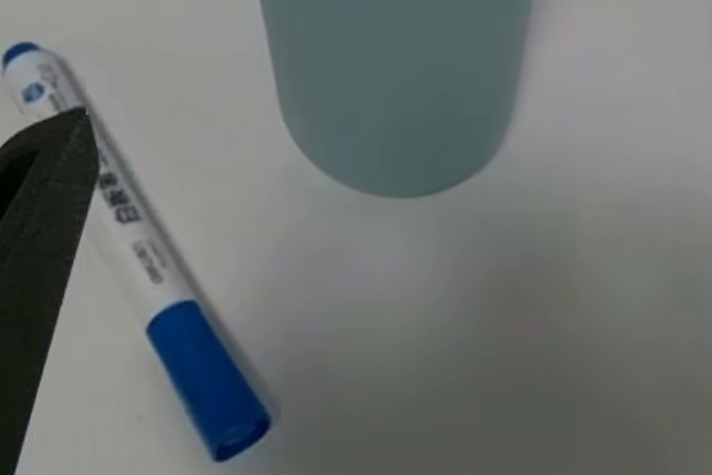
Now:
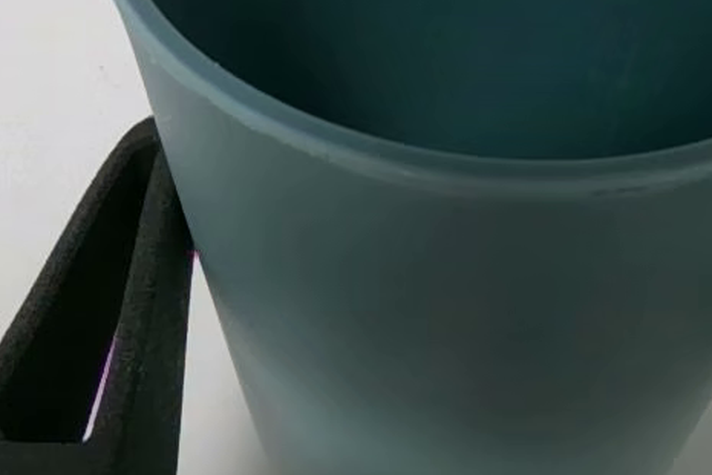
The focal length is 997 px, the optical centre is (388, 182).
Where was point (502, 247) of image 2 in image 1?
out of view
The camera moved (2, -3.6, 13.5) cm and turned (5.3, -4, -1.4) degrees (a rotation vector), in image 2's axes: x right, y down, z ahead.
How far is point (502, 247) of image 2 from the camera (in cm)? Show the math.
Match in image 1: out of view, so can't triangulate
Depth ~ 7.1 cm
